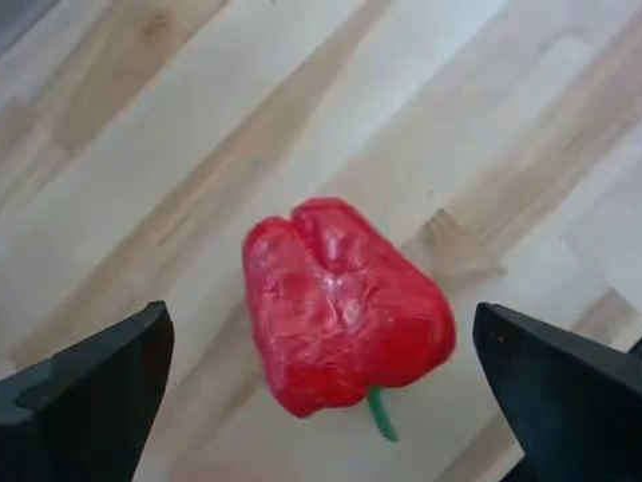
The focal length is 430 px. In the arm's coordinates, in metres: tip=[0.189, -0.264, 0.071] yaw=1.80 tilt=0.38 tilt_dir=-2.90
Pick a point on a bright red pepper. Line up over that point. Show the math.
Bright red pepper: at (344, 322)
Going straight down, the gripper lands at: (321, 312)
Offset right in the image: about 0.007 m
Offset up in the image: about -0.003 m
Image right, in the arm's axes = (cos(yaw), sin(yaw)) = (cos(1.80), sin(1.80)) = (-0.227, 0.974)
Image up, in the arm's axes = (-sin(yaw), cos(yaw)) = (-0.974, -0.227)
Move = offset right * image right + offset up * image up = 0.007 * (-0.227, 0.974) + (-0.003) * (-0.974, -0.227) = (0.001, 0.007) m
Target = tip + move = (0.189, -0.264) + (0.001, 0.007) = (0.190, -0.257) m
Distance to move = sqrt(0.001^2 + 0.007^2) = 0.007 m
Lined up before moving (within 0.02 m)? 0.007 < 0.02, so yes
